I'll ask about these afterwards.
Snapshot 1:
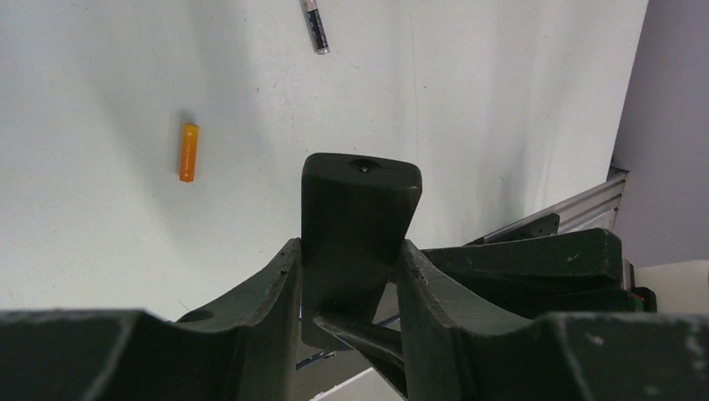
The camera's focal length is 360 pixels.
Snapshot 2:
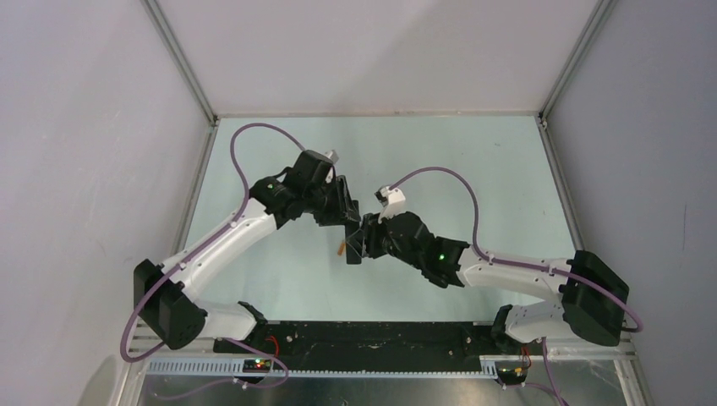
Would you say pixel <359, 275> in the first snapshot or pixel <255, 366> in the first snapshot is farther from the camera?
pixel <359, 275> in the first snapshot
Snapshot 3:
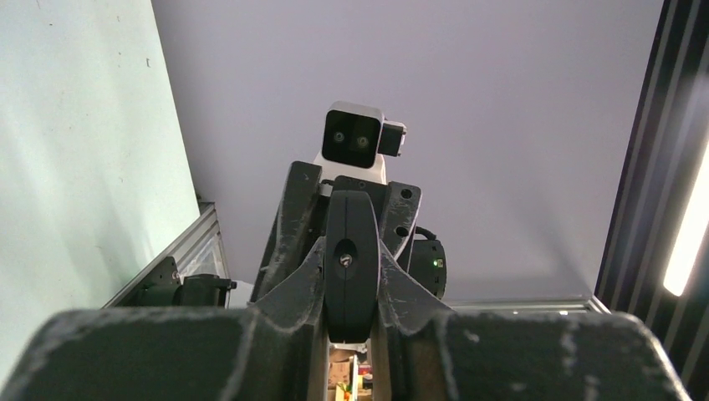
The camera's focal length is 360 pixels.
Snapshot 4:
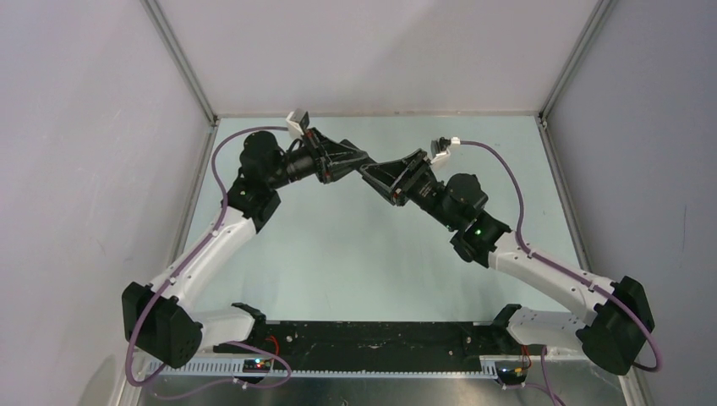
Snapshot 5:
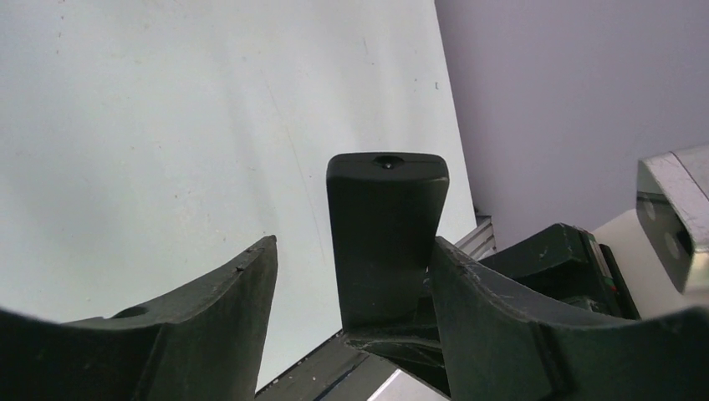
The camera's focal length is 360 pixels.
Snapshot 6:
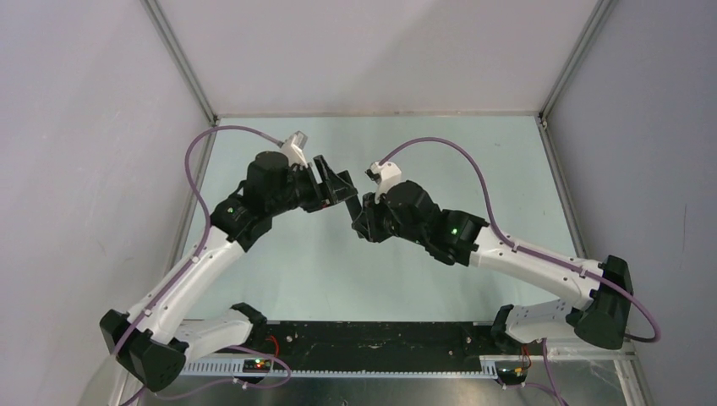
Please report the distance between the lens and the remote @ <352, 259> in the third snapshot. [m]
0.090
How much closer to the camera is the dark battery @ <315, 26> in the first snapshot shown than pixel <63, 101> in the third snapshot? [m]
0.160
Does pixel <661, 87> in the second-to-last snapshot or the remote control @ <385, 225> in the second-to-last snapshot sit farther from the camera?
pixel <661, 87> in the second-to-last snapshot
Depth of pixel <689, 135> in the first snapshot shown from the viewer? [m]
0.564
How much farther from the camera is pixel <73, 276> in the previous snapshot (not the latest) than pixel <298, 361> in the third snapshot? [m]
0.239
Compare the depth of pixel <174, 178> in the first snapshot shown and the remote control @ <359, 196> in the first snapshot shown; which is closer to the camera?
remote control @ <359, 196> in the first snapshot shown
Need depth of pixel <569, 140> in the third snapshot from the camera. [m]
0.764
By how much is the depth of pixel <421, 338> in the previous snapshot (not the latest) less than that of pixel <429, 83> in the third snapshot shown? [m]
0.552
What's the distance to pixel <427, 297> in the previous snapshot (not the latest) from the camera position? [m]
0.180
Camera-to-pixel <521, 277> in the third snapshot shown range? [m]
0.896
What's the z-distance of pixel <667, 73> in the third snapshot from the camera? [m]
2.011
